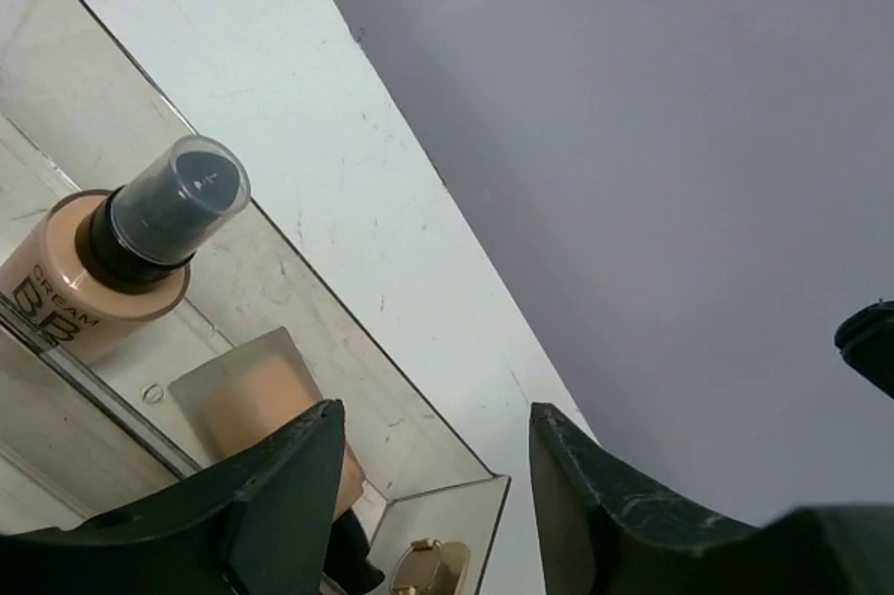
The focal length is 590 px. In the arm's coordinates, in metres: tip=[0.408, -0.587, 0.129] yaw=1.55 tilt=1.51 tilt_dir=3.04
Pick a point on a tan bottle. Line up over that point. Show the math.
Tan bottle: at (101, 269)
Where the gripper would land: (210, 498)
Error right in the picture: about -0.071 m
Error up in the picture: about 0.025 m
Picture right, in the arm's axes = (cos(yaw), sin(yaw)) = (cos(1.55), sin(1.55)) = (0.021, 1.000)
Picture up, in the arm's axes = (-sin(yaw), cos(yaw)) = (-1.000, 0.021)
Move = error right * picture right + error up * picture up = -0.071 * (0.021, 1.000) + 0.025 * (-1.000, 0.021) = (-0.026, -0.070) m
Target = tip + move = (0.408, -0.587) + (-0.026, -0.070) = (0.382, -0.657) m
Distance to move = sqrt((-0.026)^2 + (-0.070)^2) = 0.075 m
Already lined up (within 0.02 m)? 0.075 >= 0.02, so no
